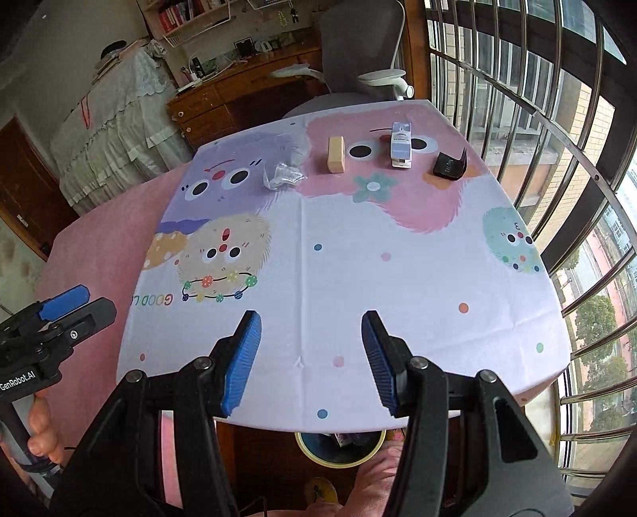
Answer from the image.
Distance from camera: which is greater, the spot at column 415, row 85 or the spot at column 138, row 152?

the spot at column 138, row 152

In this picture, how far from the camera is the spot at column 301, row 256?

37.9 cm

Am I right that the spot at column 361, row 418 is closer to the camera than the spot at column 304, row 230, or not? (Y/N)

Y

Please tell me the depth of the spot at column 195, row 87 as seen from the camera.

133.1 cm

How far back from the lens is the spot at column 400, row 115?

55.1 cm

distance the spot at column 400, row 115 and the spot at column 304, row 230

43.3 cm

